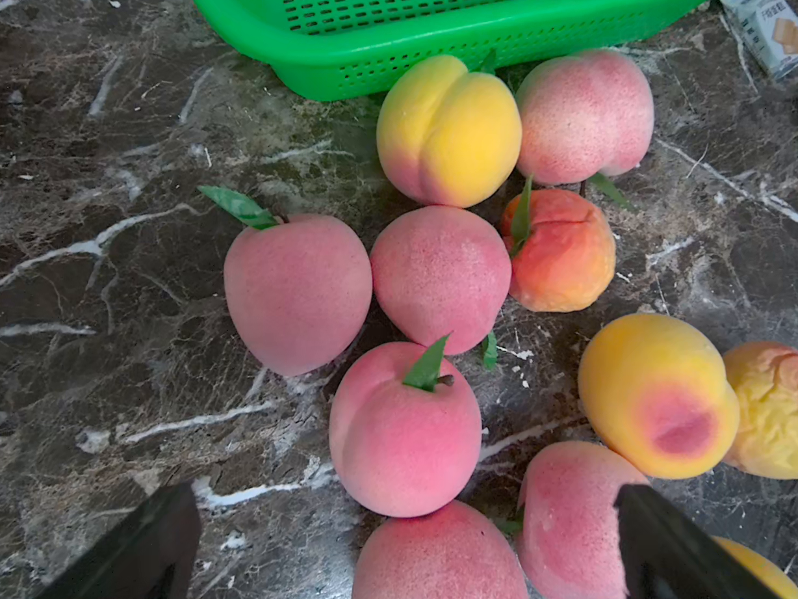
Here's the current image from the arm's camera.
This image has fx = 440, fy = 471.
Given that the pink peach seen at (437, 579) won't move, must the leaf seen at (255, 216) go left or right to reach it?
right
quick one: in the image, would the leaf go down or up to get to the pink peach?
down
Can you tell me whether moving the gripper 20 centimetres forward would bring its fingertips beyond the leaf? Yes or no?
yes
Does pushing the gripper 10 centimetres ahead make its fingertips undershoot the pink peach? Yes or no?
no
